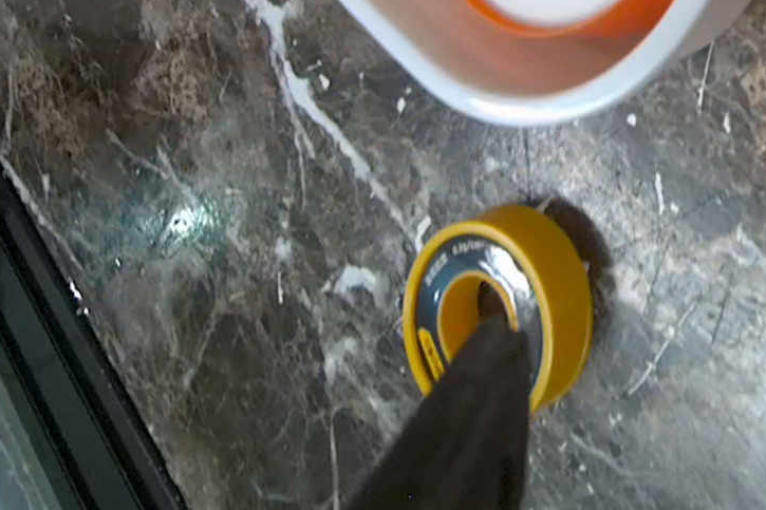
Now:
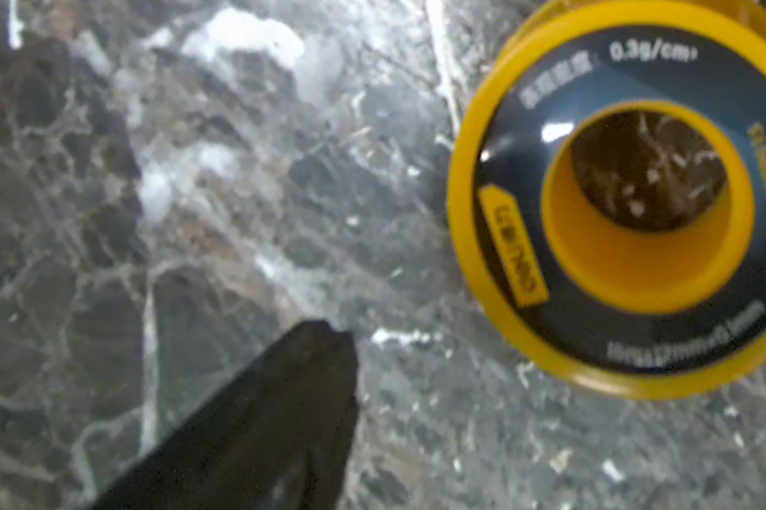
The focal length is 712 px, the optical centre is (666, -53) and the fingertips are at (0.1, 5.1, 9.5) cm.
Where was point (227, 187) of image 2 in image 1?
[355, 360]
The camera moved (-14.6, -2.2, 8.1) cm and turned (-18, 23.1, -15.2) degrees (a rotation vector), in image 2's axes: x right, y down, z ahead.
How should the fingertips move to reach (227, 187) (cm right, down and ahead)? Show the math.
Same point in image 1: (355, 360)
Lens distortion: small
Without the rotation = (355, 360) rotated by (18, -23.1, 15.2) degrees = (-113, 33)
Parallax in x = -113 - 227 = -340 px
Pixels from centre = -113 - 666 = -779 px
Depth = (focal length * move right - pixels from centre * move ahead) / parallax = (712 * (-14.6) - (-779) * 8.1) / (-340) = (-10395.2 - (-6309.9)) / (-340) = -4085.3 / (-340) = 12.0 cm
Right of the camera ≈ -7.4 cm
Down from the camera ≈ 3.8 cm
From the fingertips = (right, down, depth) - fingertips = (-7.4, 3.8, 12.0) - (0.1, 5.1, 9.5) = (-7.5, -1.3, 2.5) cm
Would closing now pinch that exact spot? no
